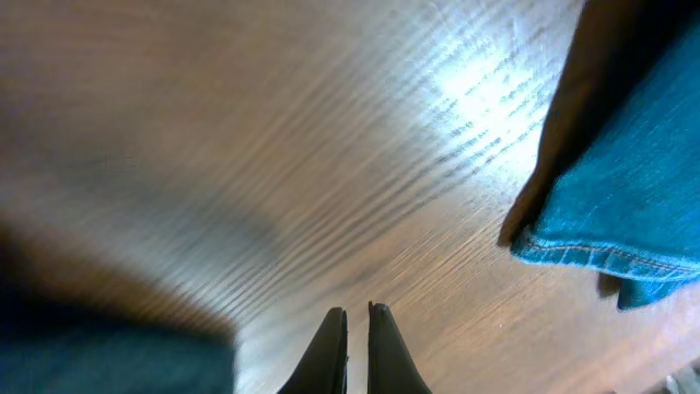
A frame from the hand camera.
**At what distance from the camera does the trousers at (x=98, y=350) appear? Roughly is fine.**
10 cm

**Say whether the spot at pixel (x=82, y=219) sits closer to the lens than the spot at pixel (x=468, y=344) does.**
yes

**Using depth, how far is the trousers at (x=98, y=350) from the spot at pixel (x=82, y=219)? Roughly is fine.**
4 cm

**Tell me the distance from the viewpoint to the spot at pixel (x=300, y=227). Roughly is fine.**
11 cm

